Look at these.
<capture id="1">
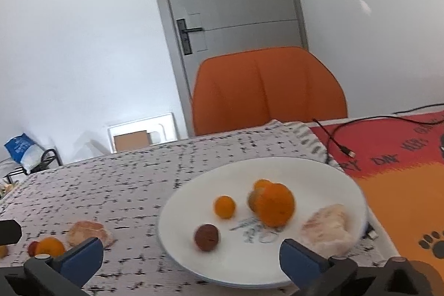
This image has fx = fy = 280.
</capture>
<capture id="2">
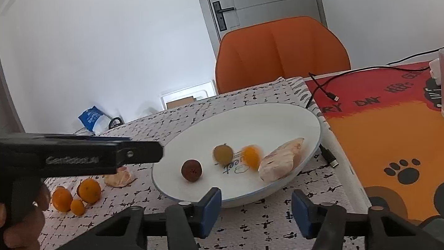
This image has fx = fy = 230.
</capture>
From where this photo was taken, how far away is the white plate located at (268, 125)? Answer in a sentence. That's 330 millimeters.
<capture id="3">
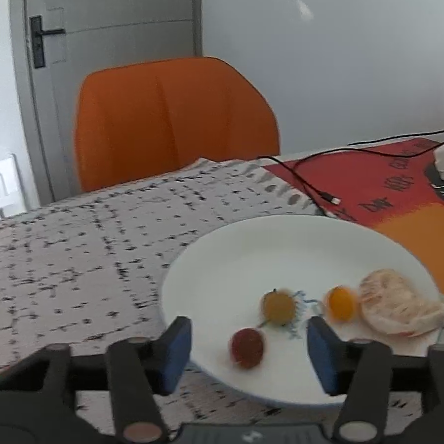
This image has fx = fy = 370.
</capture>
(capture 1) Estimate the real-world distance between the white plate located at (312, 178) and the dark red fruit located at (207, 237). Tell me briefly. approx 142 millimeters
